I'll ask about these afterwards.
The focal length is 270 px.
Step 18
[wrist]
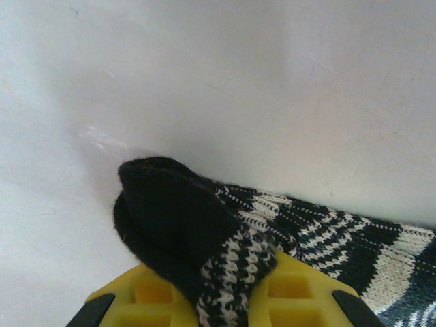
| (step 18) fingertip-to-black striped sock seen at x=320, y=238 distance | 3.5 centimetres |
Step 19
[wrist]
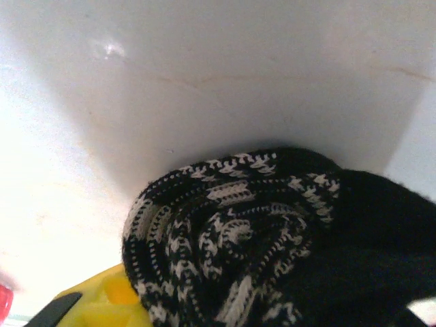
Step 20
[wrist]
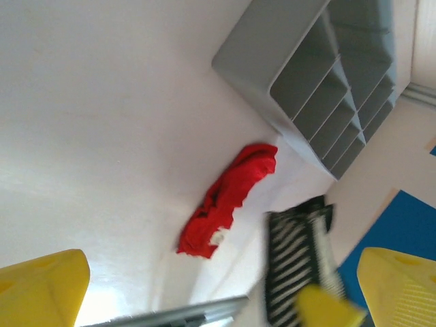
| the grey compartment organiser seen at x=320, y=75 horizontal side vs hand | Right |
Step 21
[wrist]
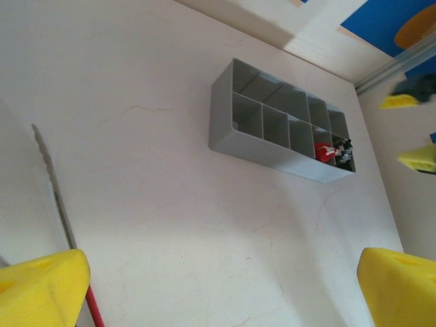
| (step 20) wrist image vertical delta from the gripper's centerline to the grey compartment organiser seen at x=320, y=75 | 3.7 centimetres up |
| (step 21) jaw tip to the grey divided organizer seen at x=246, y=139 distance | 35.6 centimetres |
